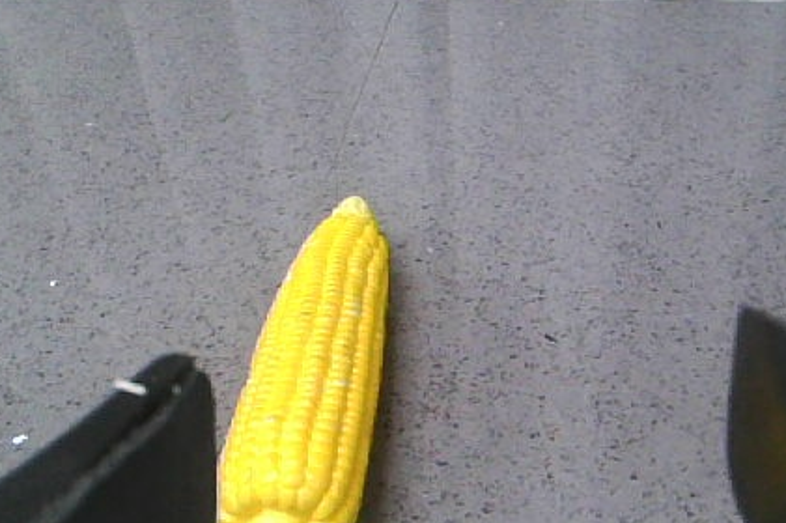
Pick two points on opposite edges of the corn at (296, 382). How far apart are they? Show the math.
Physical span ≈ 4.5 cm
Edge pixels: (251, 375), (376, 395)
Span in the image = √((376 − 251)² + (395 − 375)²) = 127 px
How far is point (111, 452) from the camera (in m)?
0.088
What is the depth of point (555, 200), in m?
0.478
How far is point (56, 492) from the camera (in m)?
0.082
